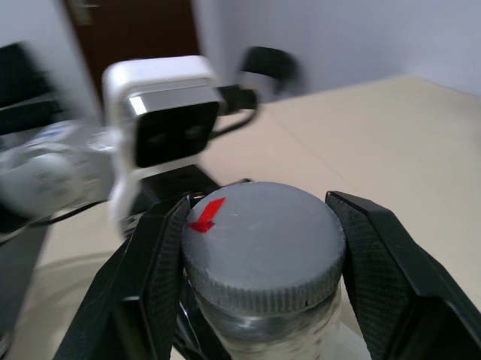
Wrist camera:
From where this photo was taken, how far away is the grey lid at (269, 258)? Answer in a sentence. -> From where the picture was taken, the grey lid at (269, 258) is about 3.0 inches away.
Any idea how wide the grey lid at (269, 258) is? Answer in a sentence. -> The physical width of the grey lid at (269, 258) comes out to 1.7 inches.
